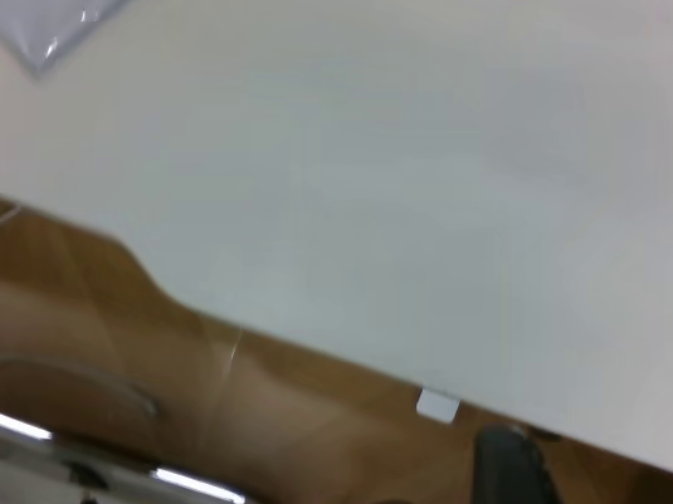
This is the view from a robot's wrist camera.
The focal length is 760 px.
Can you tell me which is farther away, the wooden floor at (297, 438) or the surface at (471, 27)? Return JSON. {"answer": "wooden floor at (297, 438)"}
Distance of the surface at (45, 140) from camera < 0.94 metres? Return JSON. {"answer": true}
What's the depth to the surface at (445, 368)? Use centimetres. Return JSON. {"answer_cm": 42}
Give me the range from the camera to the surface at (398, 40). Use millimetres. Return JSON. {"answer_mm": 452}
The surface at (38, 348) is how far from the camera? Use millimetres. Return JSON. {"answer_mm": 1251}
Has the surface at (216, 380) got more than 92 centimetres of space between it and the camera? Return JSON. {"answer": true}
